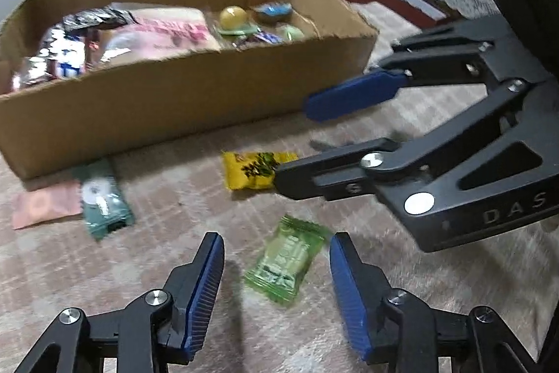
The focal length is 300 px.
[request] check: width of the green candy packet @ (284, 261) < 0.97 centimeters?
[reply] nope
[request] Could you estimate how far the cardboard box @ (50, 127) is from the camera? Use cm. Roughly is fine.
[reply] Roughly 12 centimeters from the viewpoint.
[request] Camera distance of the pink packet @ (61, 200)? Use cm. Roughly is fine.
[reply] 13 centimeters, roughly.
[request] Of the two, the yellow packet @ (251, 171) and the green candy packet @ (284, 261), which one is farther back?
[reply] It would be the yellow packet.
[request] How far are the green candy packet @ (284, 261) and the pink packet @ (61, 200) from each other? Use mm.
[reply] ~123 millimeters
